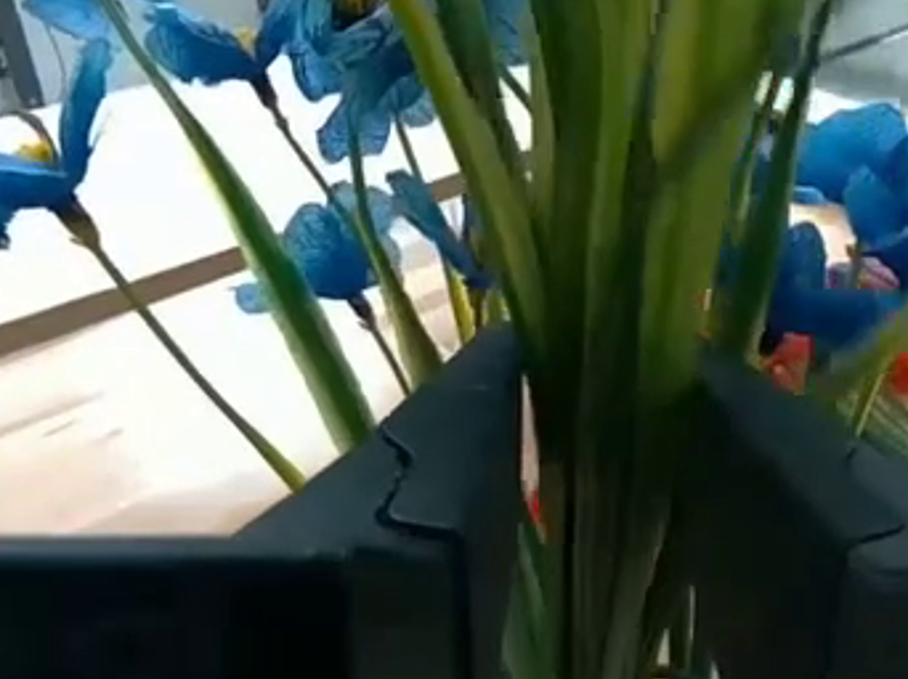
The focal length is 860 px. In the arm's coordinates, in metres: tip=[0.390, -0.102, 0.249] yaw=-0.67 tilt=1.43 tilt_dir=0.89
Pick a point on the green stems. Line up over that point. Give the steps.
Green stems: pixel (614, 192)
Where the gripper would land: (602, 371)
Gap right in the picture ≈ -0.001 m
Gap up in the picture ≈ -0.005 m, after correcting for the viewing angle (in raw pixels, the point is above the landing spot)
Picture right, in the arm's axes = (cos(yaw), sin(yaw)) = (cos(-0.67), sin(-0.67)) = (0.784, -0.621)
Picture up, in the arm's axes = (-sin(yaw), cos(yaw)) = (0.621, 0.784)
Move = gap right × picture right + gap up × picture up = -0.001 × (0.784, -0.621) + (-0.005) × (0.621, 0.784) = (-0.004, -0.003) m
New position = tip + move = (0.390, -0.102) + (-0.004, -0.003) = (0.386, -0.105) m
Length of the move = √((-0.004)² + (-0.003)²) = 0.005 m
Lined up before the move (within 0.02 m)? 0.005 < 0.02, so yes
